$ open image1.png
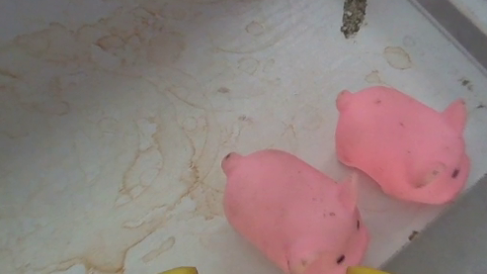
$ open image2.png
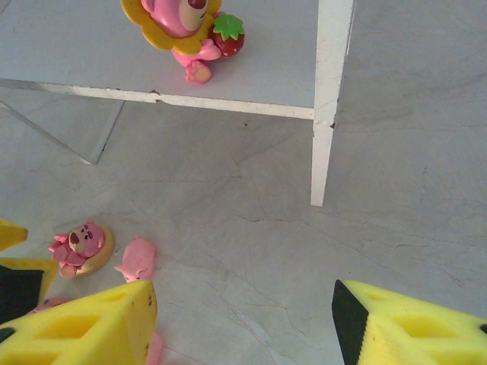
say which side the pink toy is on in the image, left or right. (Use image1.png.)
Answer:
right
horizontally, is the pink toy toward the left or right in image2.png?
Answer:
left
